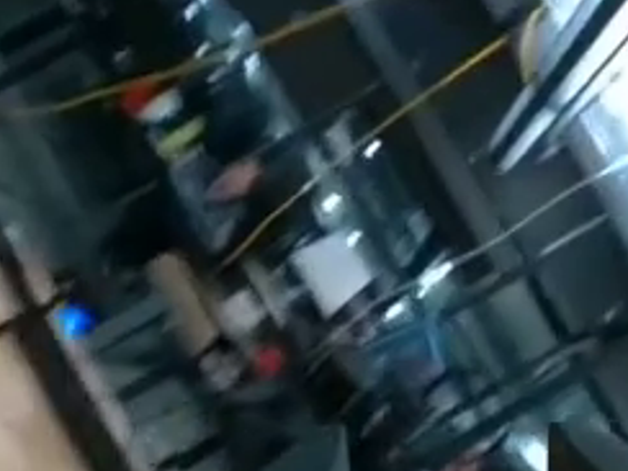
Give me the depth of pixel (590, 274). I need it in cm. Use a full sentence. Relative to the camera, pixel (590, 274) sits at a depth of 470.1 cm.
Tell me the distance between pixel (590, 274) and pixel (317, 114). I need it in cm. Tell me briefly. The distance separating pixel (590, 274) and pixel (317, 114) is roughly 179.1 cm.
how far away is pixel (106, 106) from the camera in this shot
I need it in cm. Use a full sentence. Relative to the camera, pixel (106, 106) sits at a depth of 454.8 cm.
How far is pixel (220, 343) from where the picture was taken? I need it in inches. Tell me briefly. Looking through the camera, pixel (220, 343) is about 26.4 in away.
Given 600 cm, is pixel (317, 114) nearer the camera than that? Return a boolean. True
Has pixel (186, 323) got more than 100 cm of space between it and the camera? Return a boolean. True
